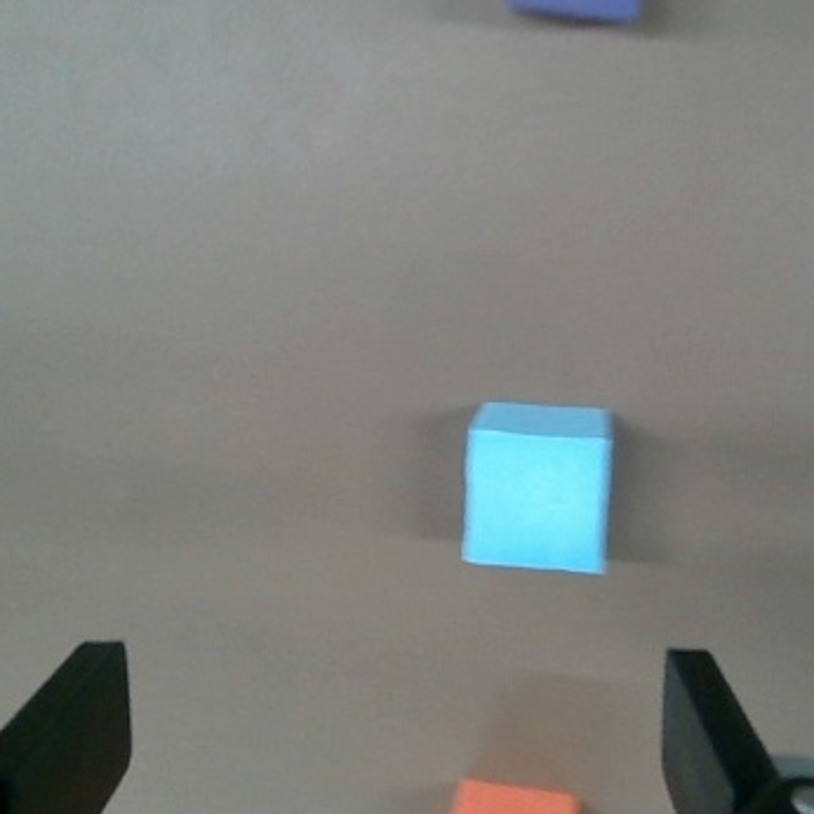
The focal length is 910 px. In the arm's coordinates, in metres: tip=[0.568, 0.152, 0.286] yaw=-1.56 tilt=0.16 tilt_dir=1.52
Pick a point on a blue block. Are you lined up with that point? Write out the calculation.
Blue block: pixel (539, 457)
Spot straight below the gripper: (530, 396)
Error right in the picture: about 0.009 m
Error up in the picture: about -0.016 m
Picture right, in the arm's axes = (cos(yaw), sin(yaw)) = (cos(-1.56), sin(-1.56)) = (0.011, -1.000)
Picture up, in the arm's axes = (-sin(yaw), cos(yaw)) = (1.000, 0.011)
Move = error right * picture right + error up * picture up = 0.009 * (0.011, -1.000) + (-0.016) * (1.000, 0.011) = (-0.016, -0.009) m
Target = tip + move = (0.568, 0.152) + (-0.016, -0.009) = (0.552, 0.143) m
Length of the move = sqrt((-0.016)^2 + (-0.009)^2) = 0.018 m
Lined up (within 0.02 m)? 0.018 < 0.02, so yes
